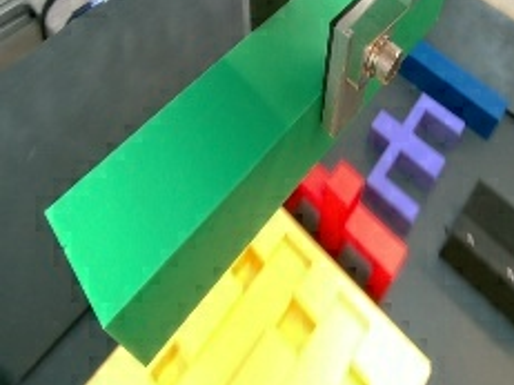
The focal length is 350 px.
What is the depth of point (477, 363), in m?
0.374
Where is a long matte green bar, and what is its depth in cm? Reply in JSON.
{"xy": [152, 228], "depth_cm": 11.6}
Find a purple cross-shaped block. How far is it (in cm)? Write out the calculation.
Pixel: (403, 152)
Edge pixels: (375, 204), (432, 100)
Size in pixels = sqrt((432 - 375)**2 + (204 - 100)**2) = 119 px
True size ~ 15.6 cm
Depth = focal length * true size / size in pixels = 350 * 15.6 / 119 = 45.9 cm
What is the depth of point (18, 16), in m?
0.618
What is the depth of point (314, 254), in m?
0.374
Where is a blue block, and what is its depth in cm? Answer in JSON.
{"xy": [481, 107], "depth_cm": 49.6}
